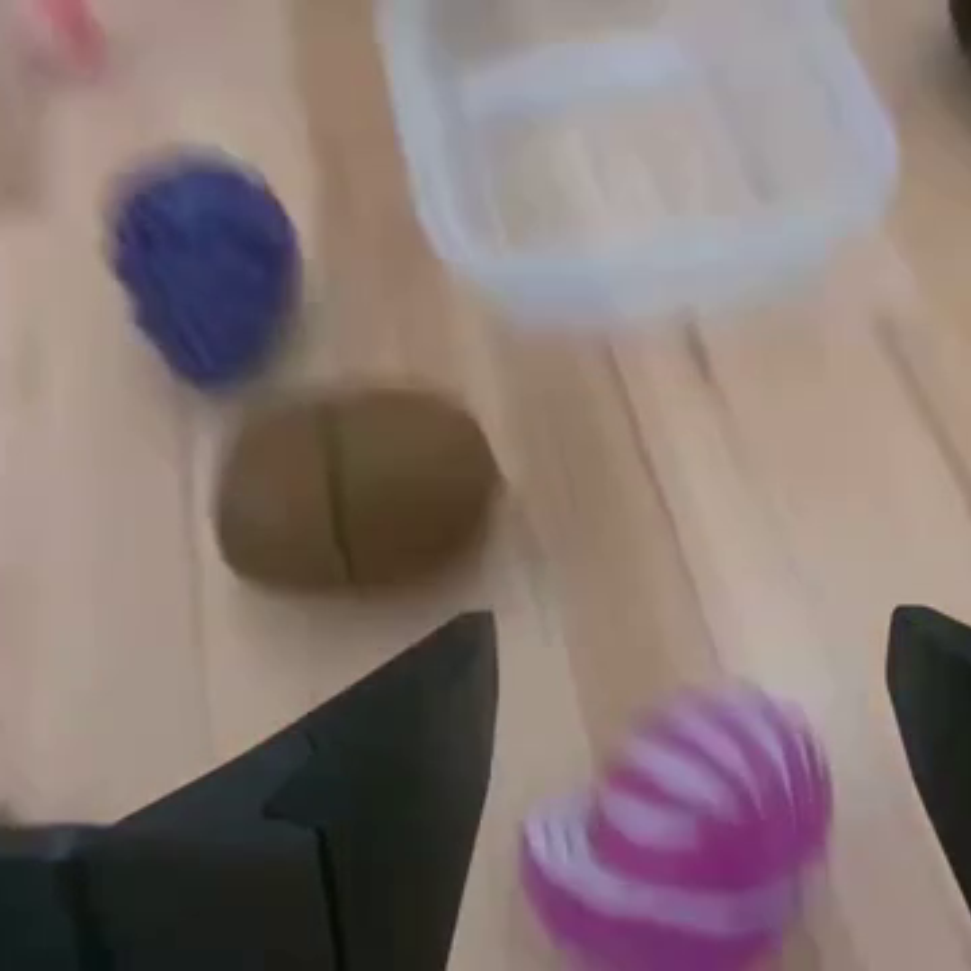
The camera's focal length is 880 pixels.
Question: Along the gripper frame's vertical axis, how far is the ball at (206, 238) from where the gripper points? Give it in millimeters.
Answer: The up/down offset of the ball at (206, 238) from the tool axis, in the gripper's own frame, is 37 mm up.

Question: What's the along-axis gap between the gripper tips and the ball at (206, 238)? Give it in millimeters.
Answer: 142 mm forward.

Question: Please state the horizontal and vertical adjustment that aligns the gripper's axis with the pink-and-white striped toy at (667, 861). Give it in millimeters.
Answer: You'd move 1 mm to the left and 64 mm down.

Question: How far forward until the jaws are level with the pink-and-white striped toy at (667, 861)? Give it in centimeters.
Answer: Approximately 3.1 cm.

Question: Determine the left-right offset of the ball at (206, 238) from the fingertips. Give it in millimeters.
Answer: From here, 117 mm to the left.

